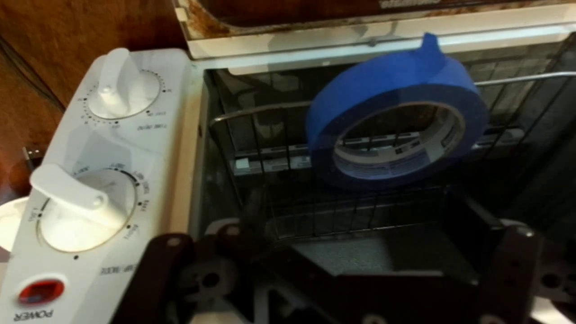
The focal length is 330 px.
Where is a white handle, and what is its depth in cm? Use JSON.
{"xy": [83, 199], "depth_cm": 13.3}
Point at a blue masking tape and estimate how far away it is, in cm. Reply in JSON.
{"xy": [412, 78], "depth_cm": 16.3}
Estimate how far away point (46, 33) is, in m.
0.22
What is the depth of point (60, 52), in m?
0.23
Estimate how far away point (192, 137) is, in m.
0.18
